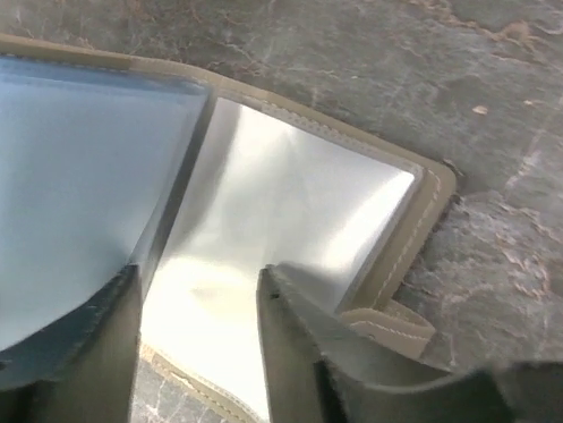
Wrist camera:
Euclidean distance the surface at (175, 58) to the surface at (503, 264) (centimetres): 12.3
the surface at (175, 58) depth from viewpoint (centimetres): 17.0
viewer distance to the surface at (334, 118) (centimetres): 15.9
